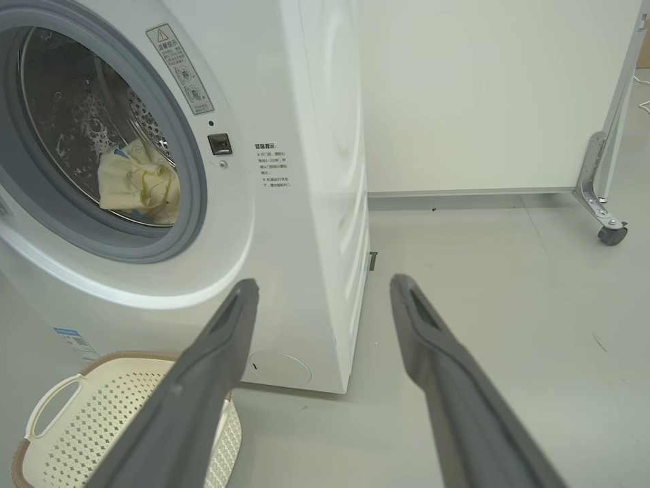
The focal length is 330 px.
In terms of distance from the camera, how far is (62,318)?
0.624 metres

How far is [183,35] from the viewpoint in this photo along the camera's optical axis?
290 millimetres

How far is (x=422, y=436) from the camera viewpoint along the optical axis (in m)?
0.534

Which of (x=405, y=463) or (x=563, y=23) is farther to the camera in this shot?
(x=563, y=23)

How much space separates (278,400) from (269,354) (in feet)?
0.432

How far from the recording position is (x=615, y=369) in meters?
0.581

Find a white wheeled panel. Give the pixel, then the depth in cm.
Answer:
[489,102], 85.8 cm

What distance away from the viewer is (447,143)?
0.935 metres

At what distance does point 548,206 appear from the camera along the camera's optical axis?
1.021 metres

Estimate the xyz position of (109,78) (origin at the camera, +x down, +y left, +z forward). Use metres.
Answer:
(-0.327, 0.428, 0.654)

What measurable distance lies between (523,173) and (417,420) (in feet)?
2.496

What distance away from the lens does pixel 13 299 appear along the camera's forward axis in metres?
1.014

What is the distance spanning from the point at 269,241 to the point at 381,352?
399 mm

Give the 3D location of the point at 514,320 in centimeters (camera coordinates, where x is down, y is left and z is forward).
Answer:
(15.9, -39.4, 69.9)

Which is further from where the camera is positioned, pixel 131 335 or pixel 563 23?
pixel 563 23

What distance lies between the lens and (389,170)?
100.2 centimetres

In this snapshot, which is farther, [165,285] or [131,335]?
[131,335]

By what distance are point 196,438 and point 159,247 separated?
0.457m
